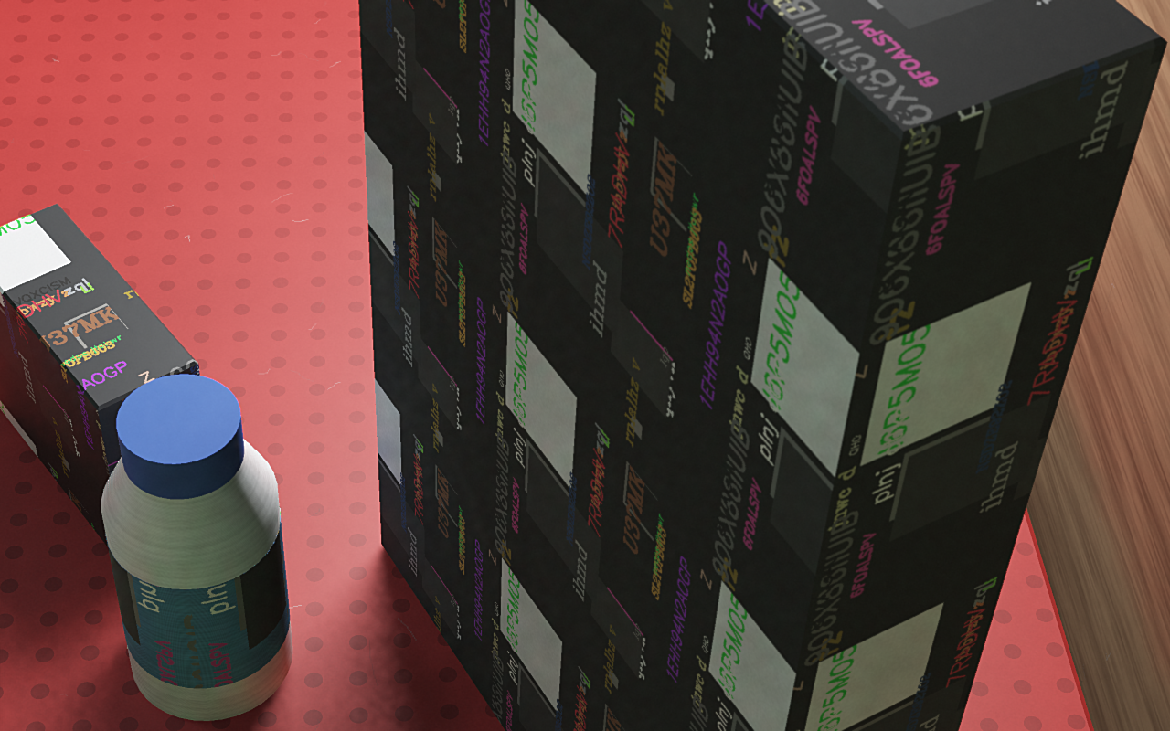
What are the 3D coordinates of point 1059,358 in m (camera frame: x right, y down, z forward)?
(0.083, -0.001, 0.358)

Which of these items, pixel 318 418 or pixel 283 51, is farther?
pixel 283 51

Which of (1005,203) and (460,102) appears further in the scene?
(460,102)

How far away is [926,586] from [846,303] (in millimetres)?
88

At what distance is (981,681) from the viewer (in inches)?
22.65

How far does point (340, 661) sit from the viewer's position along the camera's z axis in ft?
1.87

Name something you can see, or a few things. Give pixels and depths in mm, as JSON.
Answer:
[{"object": "box", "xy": [74, 352], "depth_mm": 553}]

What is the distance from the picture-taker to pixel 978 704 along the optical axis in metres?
0.57

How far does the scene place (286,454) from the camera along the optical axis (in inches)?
24.53

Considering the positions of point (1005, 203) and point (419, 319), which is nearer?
point (1005, 203)

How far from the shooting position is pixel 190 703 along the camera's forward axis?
0.55 m

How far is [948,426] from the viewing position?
13.88 inches

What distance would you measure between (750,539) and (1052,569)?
1.027 ft

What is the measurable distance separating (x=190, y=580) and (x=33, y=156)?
257 millimetres

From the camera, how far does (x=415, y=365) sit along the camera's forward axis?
0.52 m

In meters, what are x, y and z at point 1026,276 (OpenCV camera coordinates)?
(0.072, -0.014, 0.334)

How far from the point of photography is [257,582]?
1.723 ft

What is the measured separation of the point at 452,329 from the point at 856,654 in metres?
0.14
